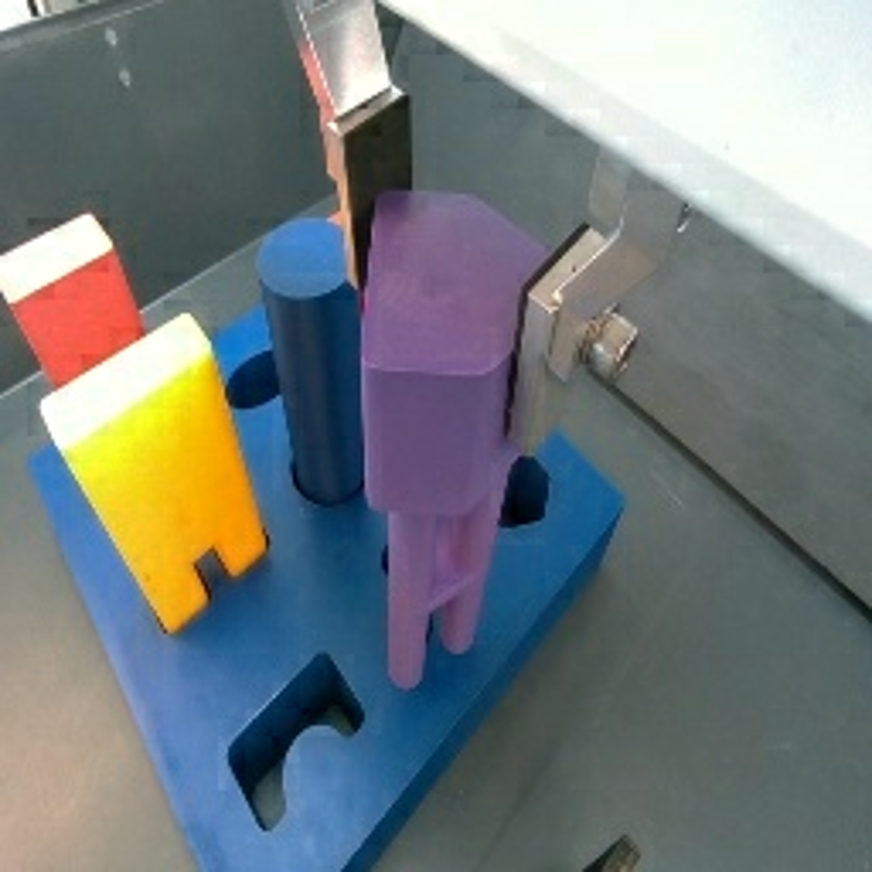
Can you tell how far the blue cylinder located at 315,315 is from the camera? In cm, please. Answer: 20.5 cm
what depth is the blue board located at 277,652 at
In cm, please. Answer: 23.6 cm
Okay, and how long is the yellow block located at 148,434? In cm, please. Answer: 10.1 cm
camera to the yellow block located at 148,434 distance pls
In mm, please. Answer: 182 mm
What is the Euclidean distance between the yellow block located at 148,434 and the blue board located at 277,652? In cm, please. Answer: 9.6 cm
